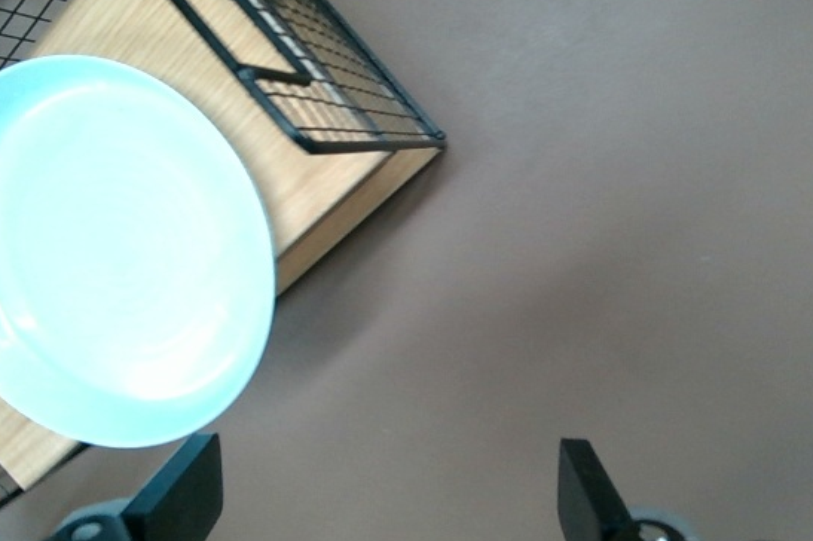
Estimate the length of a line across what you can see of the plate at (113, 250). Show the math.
Real size ≈ 18.1 cm
Edges: (114, 63), (114, 446)
Size in the image = 446 − 63 = 383 px
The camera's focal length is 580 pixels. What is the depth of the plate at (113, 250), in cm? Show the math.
Distance from the camera = focal length × real size ÷ size in the image = 580 × 18.1 ÷ 383 = 27.4 cm
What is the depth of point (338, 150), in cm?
18.6
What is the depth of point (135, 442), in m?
0.276
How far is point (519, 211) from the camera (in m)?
0.408
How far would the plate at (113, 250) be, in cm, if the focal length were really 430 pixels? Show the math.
Distance from the camera = focal length × real size ÷ size in the image = 430 × 18.1 ÷ 383 = 20.3 cm
